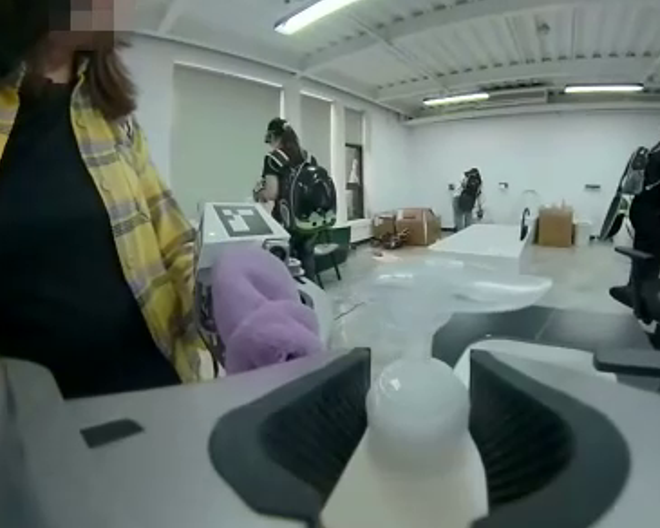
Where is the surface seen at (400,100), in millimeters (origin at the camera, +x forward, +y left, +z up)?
(4641, -1234, 3214)

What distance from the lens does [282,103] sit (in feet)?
12.23

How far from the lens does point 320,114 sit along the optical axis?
165.58 inches

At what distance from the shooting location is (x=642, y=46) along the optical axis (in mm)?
1155

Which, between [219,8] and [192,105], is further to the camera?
[192,105]

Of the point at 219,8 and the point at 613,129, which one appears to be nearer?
the point at 219,8

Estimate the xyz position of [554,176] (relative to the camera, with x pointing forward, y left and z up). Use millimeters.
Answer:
(3519, -3859, 1477)

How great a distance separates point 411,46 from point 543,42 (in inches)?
68.47

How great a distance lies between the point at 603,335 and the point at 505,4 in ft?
9.47

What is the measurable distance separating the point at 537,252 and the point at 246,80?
508.8 centimetres

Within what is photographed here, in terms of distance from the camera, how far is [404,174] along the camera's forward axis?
5500 mm

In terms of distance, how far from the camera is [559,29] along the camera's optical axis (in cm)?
159.9

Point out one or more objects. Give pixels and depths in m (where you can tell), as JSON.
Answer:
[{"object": "purple cloth", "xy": [259, 308]}, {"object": "person", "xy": [51, 241]}, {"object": "white sink", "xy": [449, 288]}, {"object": "dark tabletop", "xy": [525, 326], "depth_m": 0.536}, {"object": "white soap dispenser", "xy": [409, 489]}]

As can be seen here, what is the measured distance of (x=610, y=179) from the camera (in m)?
2.84

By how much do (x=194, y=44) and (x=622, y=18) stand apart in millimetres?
4754

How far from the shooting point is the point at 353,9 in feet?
6.90

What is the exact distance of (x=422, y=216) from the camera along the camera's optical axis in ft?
14.53

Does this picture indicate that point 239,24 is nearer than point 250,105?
Yes
